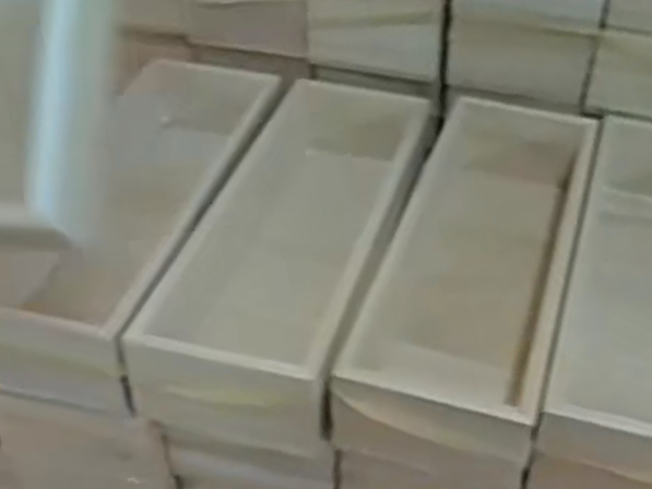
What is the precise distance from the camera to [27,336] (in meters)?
0.457

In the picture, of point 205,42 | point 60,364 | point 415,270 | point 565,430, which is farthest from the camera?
point 205,42

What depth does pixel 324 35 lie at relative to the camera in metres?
0.655

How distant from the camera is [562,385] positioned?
16.81 inches

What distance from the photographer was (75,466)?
53.7 cm

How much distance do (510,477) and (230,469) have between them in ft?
0.559

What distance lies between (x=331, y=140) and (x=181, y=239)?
0.177m

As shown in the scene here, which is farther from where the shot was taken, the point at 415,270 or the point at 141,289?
the point at 415,270

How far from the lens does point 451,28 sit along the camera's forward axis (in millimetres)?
616

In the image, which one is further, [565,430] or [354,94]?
[354,94]

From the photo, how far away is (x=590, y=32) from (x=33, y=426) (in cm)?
43.6

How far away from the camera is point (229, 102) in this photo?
0.658 m

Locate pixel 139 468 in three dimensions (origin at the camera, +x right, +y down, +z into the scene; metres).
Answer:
(-0.110, 0.133, 0.520)

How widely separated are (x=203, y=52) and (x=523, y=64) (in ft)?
0.860

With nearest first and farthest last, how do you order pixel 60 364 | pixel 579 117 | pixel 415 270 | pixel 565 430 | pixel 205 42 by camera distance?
pixel 565 430 < pixel 60 364 < pixel 415 270 < pixel 579 117 < pixel 205 42

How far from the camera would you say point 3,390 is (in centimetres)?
50.4

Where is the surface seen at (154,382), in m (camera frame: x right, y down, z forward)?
(-0.089, 0.072, 0.458)

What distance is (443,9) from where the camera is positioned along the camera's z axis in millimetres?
606

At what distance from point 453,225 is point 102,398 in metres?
0.252

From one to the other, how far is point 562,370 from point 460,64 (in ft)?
0.920

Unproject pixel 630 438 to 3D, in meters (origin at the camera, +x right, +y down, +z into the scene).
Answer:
(0.145, 0.092, 0.408)

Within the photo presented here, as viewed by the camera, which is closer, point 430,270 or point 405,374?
point 405,374

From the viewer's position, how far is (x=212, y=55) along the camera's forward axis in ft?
2.340
